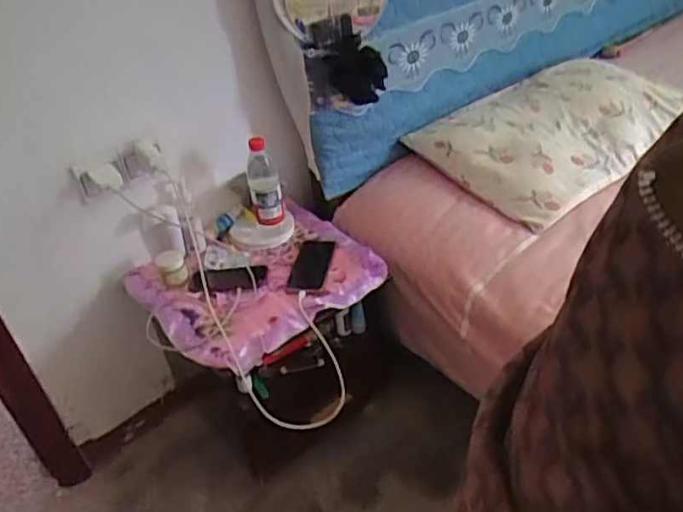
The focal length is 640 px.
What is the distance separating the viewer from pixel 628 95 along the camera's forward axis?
158.0 cm

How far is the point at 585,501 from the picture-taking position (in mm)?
223

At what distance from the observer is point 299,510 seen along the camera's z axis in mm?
1409

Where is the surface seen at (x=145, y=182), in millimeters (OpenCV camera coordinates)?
(-381, -142, 1258)

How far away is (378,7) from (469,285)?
0.59 meters

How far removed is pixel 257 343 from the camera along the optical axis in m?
1.16

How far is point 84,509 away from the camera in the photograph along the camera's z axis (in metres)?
1.46

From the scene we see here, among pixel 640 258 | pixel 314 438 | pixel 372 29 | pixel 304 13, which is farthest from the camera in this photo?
pixel 314 438

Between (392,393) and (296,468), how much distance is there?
27.8 cm

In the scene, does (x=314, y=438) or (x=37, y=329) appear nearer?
(x=37, y=329)

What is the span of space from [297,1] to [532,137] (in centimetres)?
64.0

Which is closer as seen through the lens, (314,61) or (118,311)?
(314,61)

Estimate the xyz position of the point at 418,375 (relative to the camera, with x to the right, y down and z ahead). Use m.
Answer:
(0.184, 0.284, 1.508)

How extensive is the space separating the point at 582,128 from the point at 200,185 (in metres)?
0.88

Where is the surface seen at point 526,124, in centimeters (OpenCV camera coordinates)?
(43.7, -31.1, 149.7)

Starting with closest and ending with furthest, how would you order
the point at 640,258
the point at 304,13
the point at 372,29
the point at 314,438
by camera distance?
the point at 640,258 < the point at 304,13 < the point at 372,29 < the point at 314,438

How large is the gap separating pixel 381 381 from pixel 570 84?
89.1 cm

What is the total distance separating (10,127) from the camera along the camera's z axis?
3.320ft

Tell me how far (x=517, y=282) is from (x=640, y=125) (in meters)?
0.61

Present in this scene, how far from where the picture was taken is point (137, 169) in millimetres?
1248

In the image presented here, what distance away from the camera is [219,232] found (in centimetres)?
142.1

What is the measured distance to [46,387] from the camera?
1.41 meters

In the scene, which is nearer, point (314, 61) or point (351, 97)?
point (314, 61)
